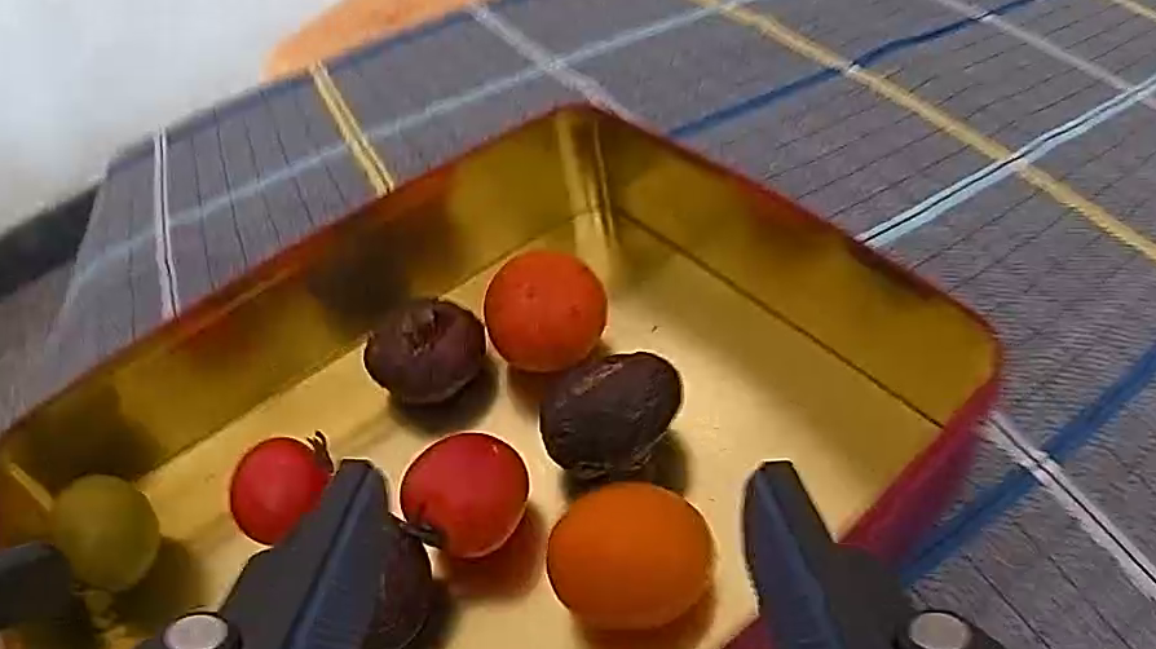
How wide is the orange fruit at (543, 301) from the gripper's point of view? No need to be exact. 37mm
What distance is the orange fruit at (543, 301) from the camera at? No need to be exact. 234mm
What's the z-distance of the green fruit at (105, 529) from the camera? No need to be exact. 193mm
